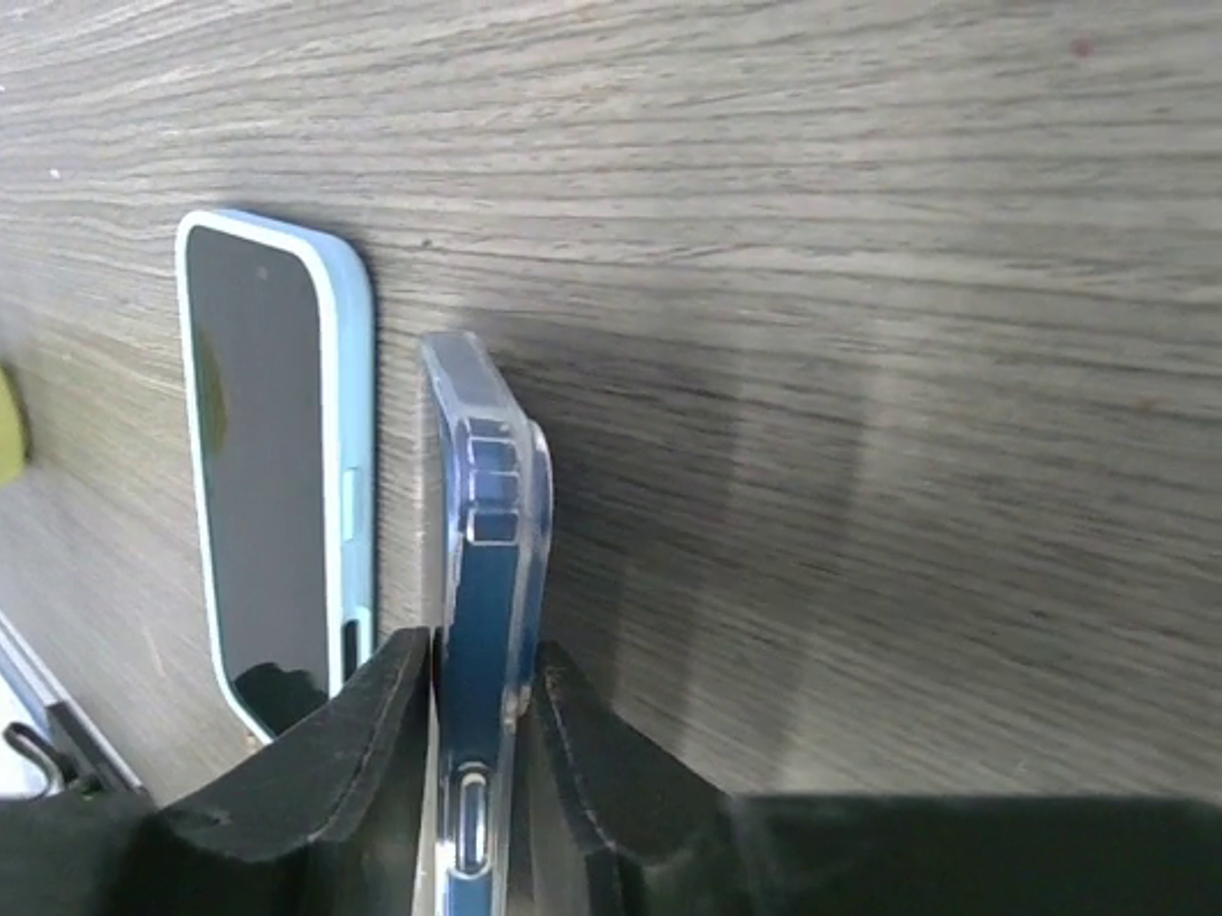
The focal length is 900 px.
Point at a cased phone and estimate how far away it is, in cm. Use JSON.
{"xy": [275, 440], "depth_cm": 21.9}
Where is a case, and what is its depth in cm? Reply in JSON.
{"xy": [493, 495], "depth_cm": 11.0}
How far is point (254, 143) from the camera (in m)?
0.213
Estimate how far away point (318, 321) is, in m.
0.188
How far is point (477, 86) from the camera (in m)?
0.154
